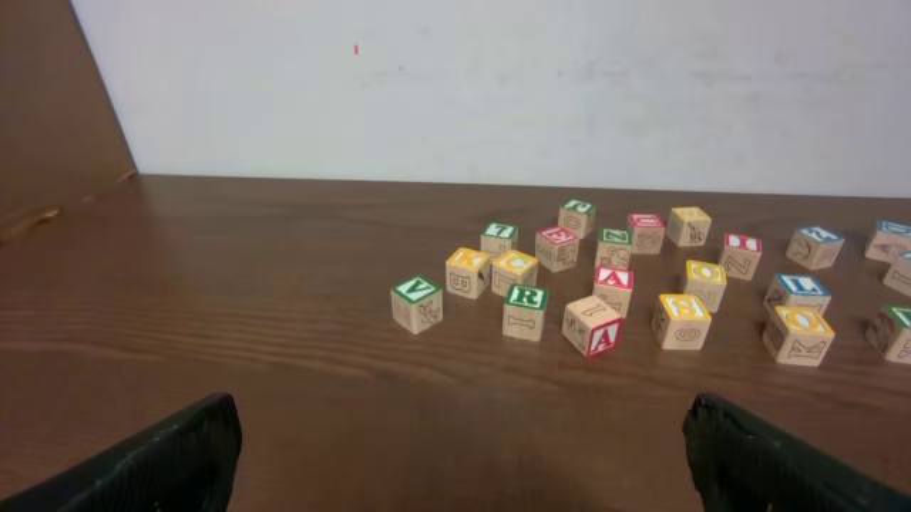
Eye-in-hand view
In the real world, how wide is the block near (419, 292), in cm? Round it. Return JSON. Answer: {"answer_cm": 4}
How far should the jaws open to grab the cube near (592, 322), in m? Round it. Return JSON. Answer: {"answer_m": 0.05}
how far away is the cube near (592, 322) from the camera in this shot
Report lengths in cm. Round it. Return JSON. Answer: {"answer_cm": 33}
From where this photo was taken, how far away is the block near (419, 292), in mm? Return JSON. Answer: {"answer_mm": 363}
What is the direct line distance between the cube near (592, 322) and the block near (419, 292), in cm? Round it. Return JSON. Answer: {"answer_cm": 13}
